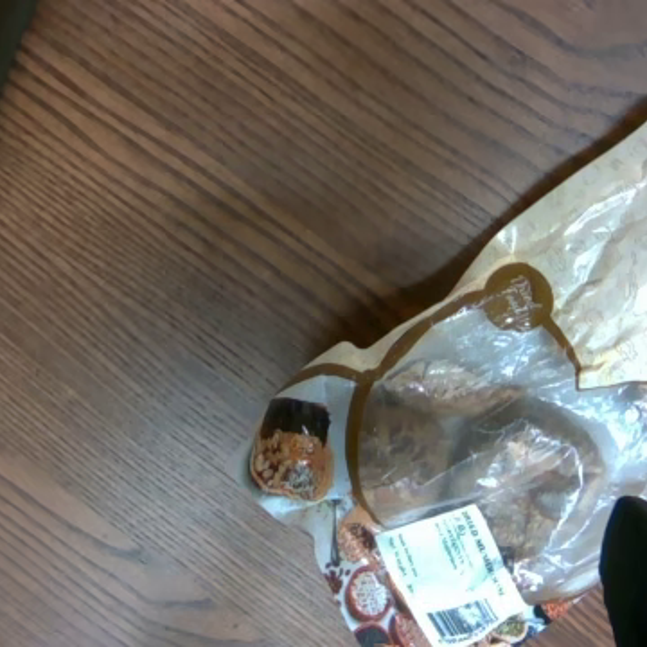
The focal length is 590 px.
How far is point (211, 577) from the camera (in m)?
0.265
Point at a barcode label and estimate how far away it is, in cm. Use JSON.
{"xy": [450, 576], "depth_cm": 21.3}
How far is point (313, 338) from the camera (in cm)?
23.4
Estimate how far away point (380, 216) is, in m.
0.220
